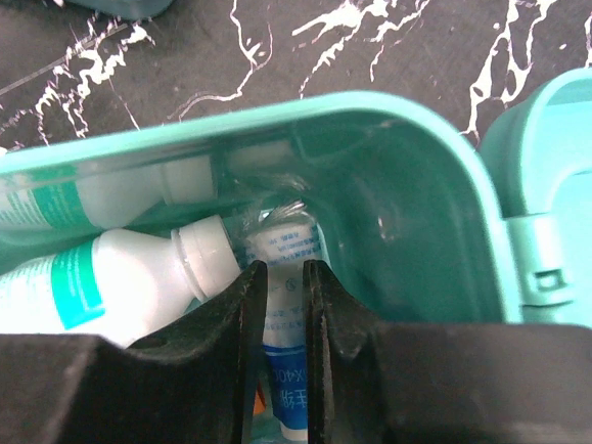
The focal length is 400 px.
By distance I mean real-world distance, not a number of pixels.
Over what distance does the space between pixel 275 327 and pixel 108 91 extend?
12.8 centimetres

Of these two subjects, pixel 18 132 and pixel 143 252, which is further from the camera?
pixel 18 132

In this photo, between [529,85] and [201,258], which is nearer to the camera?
[201,258]

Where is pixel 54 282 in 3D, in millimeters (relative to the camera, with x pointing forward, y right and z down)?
(132, -78, 20)

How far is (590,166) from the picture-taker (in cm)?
10.1

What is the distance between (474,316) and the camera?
0.073 meters

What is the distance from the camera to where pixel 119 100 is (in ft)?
0.596

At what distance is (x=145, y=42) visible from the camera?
0.184m

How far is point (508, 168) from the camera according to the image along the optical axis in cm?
7.4

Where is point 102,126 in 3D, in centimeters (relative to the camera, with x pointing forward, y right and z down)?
(18.0, -8.6, -4.3)

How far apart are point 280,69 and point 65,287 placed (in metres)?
0.130

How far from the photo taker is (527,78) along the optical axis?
8.08 inches

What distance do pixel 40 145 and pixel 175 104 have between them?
0.061 metres

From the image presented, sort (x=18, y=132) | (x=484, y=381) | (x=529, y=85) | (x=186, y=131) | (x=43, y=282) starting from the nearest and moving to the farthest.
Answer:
(x=484, y=381)
(x=186, y=131)
(x=43, y=282)
(x=18, y=132)
(x=529, y=85)

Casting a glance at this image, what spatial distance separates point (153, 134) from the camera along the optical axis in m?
0.061

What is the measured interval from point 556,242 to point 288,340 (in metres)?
0.103

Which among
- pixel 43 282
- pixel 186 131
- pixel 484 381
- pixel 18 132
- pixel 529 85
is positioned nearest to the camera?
pixel 484 381

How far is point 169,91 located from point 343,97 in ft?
0.467

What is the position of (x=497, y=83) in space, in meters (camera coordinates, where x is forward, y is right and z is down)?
(0.203, 0.104, -0.071)

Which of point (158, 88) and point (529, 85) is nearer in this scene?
point (158, 88)

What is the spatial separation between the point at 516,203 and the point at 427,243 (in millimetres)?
19

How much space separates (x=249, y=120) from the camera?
6.3 cm

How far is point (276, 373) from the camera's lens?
0.149m
